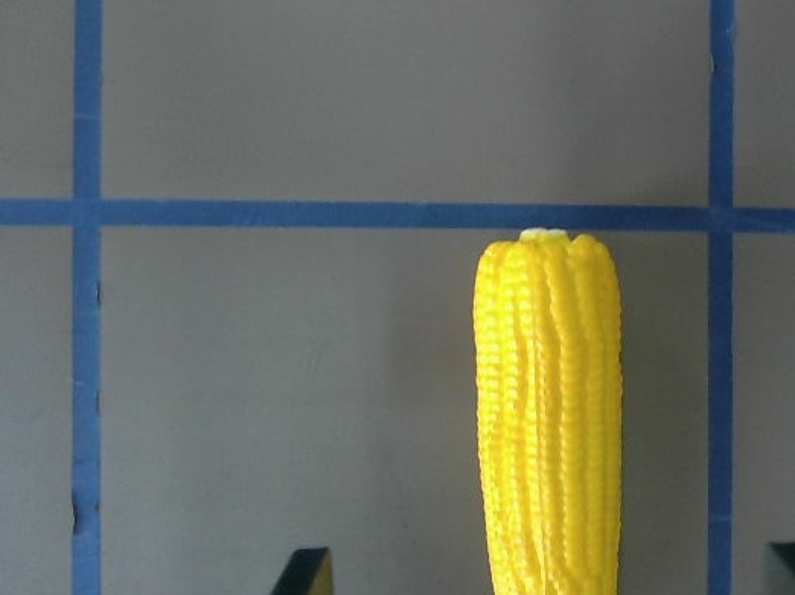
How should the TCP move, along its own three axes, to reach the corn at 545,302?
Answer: Right by 0.3 inches, then up by 2.1 inches, then forward by 2.8 inches
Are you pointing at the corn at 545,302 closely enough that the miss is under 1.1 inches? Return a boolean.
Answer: False
